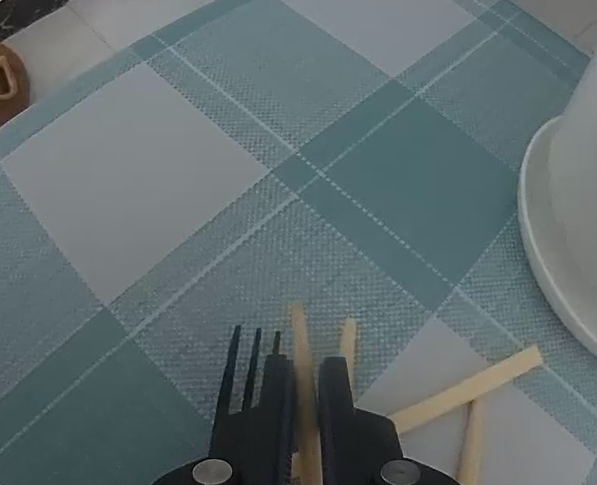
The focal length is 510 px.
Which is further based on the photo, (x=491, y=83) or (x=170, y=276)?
(x=491, y=83)

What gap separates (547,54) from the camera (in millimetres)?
217

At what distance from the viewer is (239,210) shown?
0.527ft

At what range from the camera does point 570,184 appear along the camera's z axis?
0.436ft

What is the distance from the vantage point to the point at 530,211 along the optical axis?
5.92 inches

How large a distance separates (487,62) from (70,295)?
0.19 metres

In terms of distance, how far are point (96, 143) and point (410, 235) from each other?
0.372 feet

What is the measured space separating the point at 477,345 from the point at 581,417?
0.143 ft

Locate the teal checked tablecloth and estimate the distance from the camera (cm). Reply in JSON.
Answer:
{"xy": [147, 195], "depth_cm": 16.0}

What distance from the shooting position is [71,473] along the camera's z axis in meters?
0.12

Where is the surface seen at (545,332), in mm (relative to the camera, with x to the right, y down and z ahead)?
(80, 29, 149)

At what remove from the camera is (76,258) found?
0.15 meters

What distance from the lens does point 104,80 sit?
0.596 ft

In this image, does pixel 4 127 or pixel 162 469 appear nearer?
pixel 162 469

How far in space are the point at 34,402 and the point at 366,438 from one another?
0.316 feet

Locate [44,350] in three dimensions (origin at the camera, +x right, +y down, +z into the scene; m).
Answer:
(-0.075, 0.032, 0.133)

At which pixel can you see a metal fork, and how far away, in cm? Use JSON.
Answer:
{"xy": [248, 368], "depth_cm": 13.7}

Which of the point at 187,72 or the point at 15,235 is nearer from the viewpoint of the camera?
the point at 15,235

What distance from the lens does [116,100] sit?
177 mm
